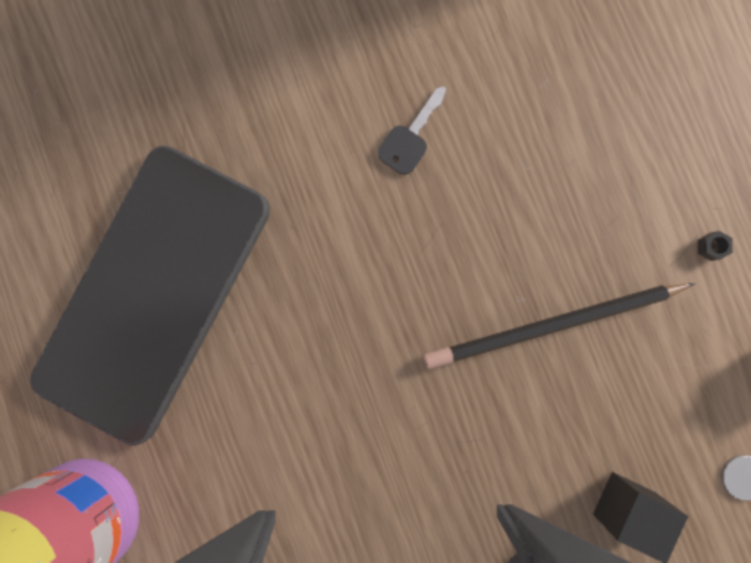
- Exercise: find the lateral displacement from the fingertips to the phone at (150, 295).
- The lateral offset of the phone at (150, 295) from the gripper fingertips is 4.5 inches left.
- Estimate how far the block at (640, 518) sits to the left or right of the gripper tips.
- The off-center distance of the block at (640, 518) from the gripper centerline is 4.7 inches right.
- relative position of the nut at (722, 242) wrt fingertips in gripper coords
- To touch the nut at (722, 242), the robot must shift its gripper 6.9 inches right, 3.6 inches up and 2.9 inches forward.
